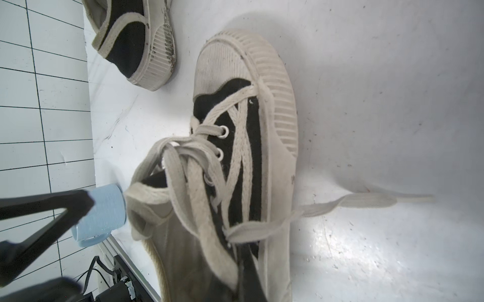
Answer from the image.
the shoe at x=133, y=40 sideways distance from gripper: Left 0.117 metres.
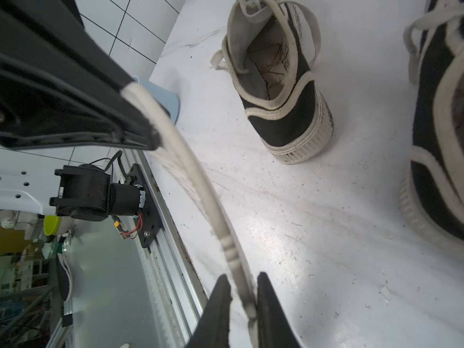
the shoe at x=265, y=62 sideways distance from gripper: Right 0.027 metres.
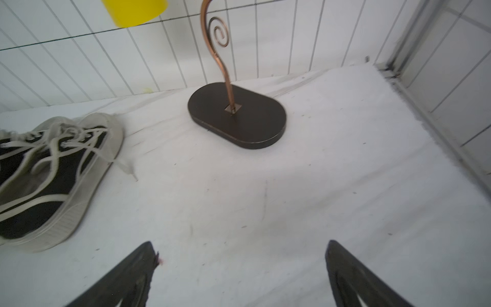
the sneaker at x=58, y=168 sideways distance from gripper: Left 0.298 metres.
